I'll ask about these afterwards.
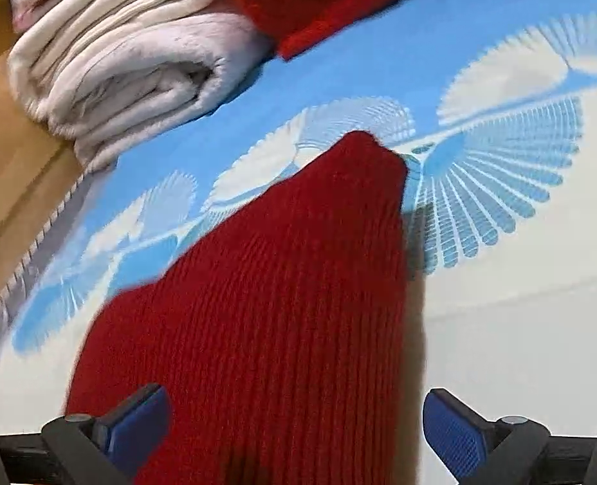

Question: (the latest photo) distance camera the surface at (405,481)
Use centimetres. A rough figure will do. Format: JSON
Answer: {"estimate_cm": 22}

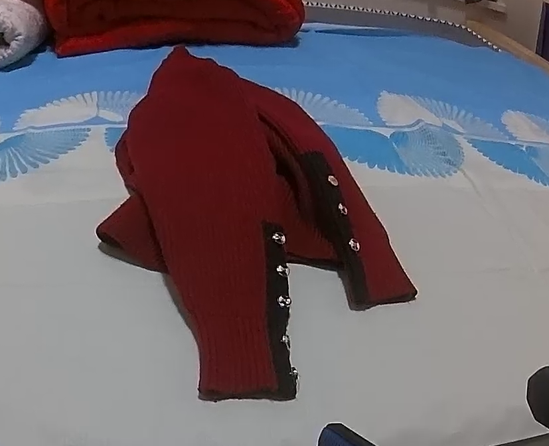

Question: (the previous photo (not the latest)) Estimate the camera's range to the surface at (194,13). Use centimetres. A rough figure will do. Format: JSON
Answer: {"estimate_cm": 84}

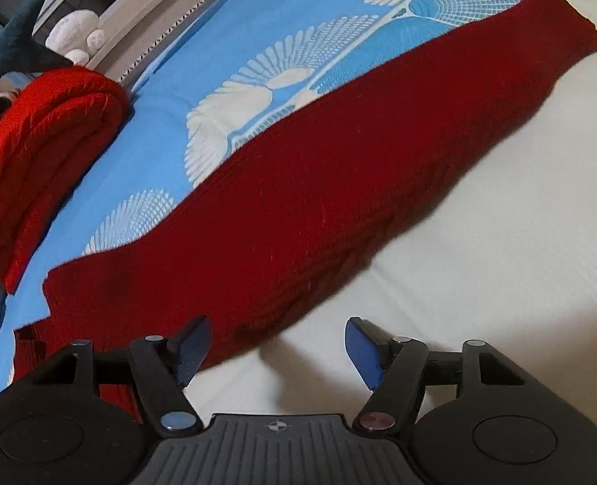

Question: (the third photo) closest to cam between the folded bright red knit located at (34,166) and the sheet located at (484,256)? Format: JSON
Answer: {"estimate": "sheet"}

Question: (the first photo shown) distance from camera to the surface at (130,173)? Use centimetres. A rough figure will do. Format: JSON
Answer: {"estimate_cm": 90}

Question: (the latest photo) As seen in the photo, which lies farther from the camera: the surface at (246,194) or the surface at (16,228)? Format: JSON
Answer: {"estimate": "surface at (16,228)"}

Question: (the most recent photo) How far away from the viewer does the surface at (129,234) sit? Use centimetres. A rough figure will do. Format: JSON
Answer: {"estimate_cm": 37}

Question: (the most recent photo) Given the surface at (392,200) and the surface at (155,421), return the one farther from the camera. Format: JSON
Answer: {"estimate": "surface at (392,200)"}

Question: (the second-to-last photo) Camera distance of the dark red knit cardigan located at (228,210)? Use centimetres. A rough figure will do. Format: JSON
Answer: {"estimate_cm": 49}

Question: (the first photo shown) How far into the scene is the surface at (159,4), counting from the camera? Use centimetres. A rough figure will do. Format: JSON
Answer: {"estimate_cm": 84}

